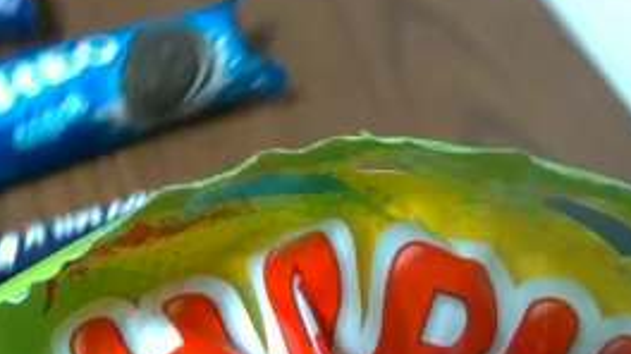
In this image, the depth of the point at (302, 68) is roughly 15.9 in.
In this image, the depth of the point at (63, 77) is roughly 12.4 in.
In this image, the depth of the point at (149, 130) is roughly 14.2 in.
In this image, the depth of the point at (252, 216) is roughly 4.4 in.
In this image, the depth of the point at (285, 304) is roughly 4.1 in.
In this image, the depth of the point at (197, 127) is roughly 14.5 in.
